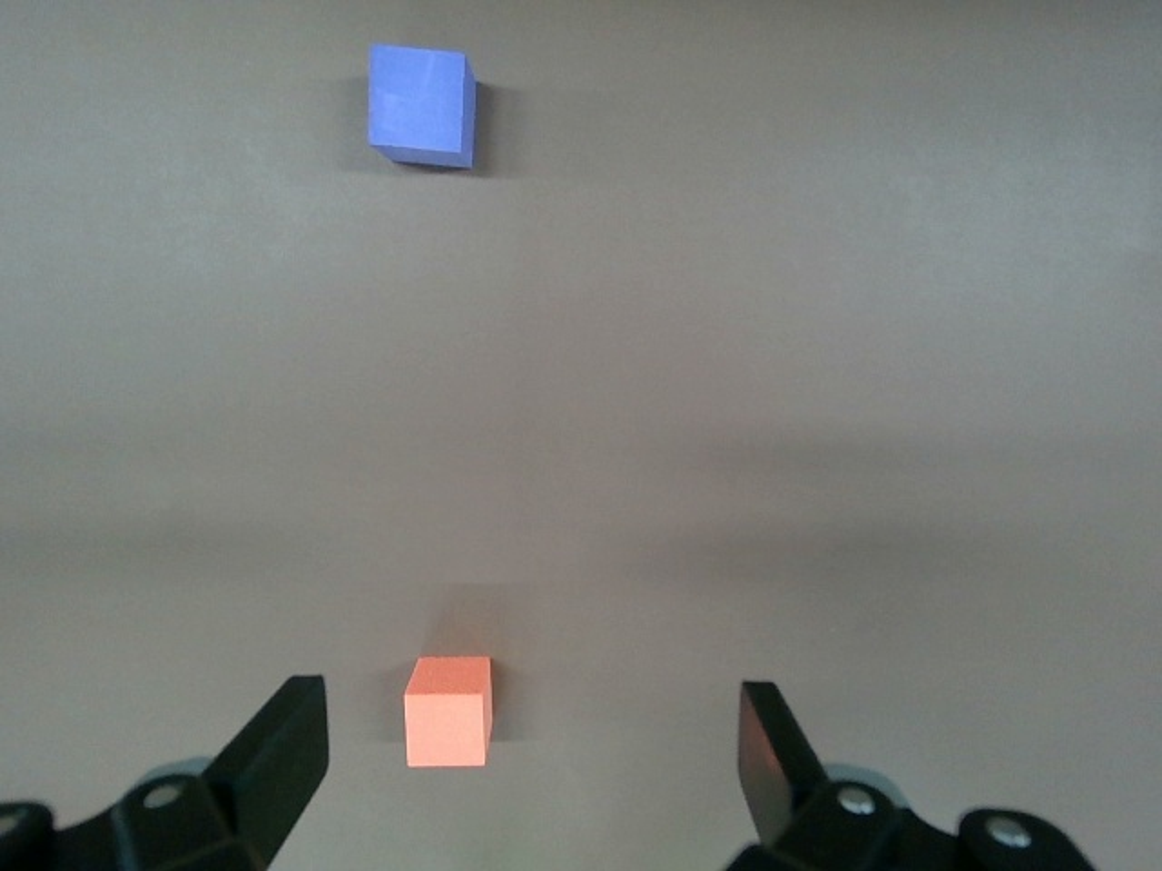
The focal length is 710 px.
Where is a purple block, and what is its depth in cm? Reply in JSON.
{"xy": [420, 104], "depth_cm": 44.7}
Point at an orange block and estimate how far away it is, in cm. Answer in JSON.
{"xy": [447, 708], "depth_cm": 53.8}
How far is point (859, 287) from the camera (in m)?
0.54
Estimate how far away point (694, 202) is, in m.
0.52
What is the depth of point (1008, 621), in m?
0.60
